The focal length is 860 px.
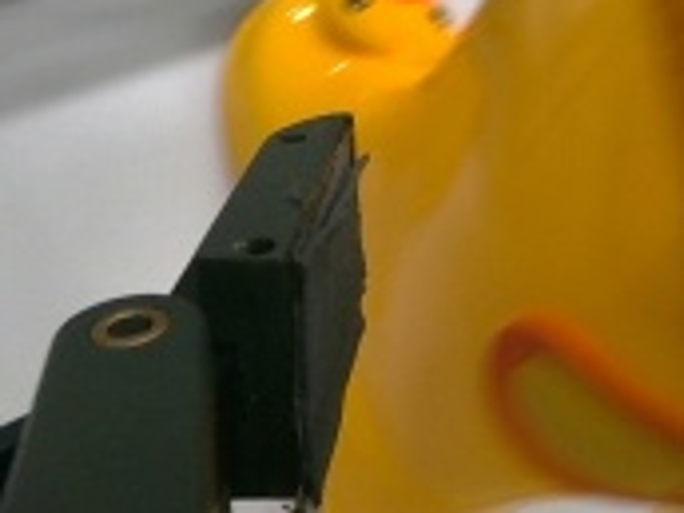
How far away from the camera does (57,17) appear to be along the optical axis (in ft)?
0.992

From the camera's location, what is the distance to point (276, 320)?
8.0cm

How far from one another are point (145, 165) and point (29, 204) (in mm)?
37

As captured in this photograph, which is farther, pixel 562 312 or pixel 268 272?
pixel 562 312

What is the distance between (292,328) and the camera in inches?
3.17

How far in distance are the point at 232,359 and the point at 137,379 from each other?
13mm

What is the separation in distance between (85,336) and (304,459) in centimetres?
2.3

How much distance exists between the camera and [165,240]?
0.282 m

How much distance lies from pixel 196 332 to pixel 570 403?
96mm

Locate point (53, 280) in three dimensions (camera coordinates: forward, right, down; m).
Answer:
(0.266, -0.082, 0.006)

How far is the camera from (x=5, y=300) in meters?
0.259

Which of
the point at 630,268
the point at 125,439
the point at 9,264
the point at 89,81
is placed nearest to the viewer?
the point at 125,439

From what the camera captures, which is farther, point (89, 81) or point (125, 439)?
point (89, 81)

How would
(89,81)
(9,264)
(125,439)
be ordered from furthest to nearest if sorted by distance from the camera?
1. (89,81)
2. (9,264)
3. (125,439)

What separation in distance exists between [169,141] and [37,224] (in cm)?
5.0

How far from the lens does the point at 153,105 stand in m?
0.301

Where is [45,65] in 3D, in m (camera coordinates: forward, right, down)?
(0.294, -0.095, -0.063)

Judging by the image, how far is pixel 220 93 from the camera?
312mm

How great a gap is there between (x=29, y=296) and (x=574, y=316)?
0.555 feet

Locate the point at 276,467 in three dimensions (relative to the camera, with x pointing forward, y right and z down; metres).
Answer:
(0.085, -0.006, 0.020)

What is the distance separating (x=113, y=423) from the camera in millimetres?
66

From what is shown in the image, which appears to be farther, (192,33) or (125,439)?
(192,33)

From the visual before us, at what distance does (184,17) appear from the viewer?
32.1 centimetres
